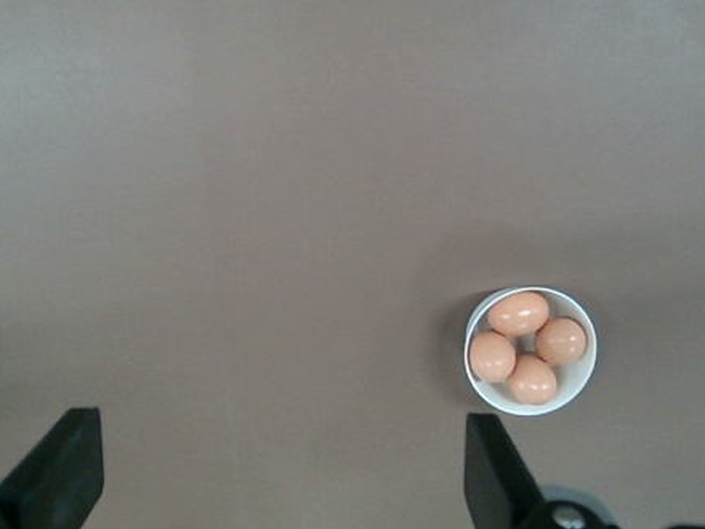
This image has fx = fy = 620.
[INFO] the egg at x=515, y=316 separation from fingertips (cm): 41.3
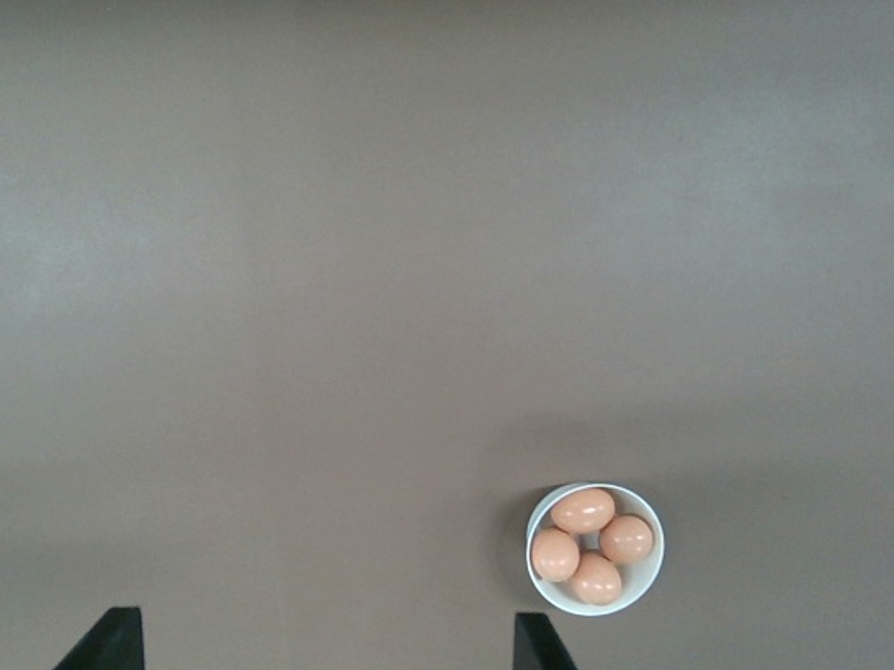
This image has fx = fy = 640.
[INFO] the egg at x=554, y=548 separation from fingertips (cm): 40.9
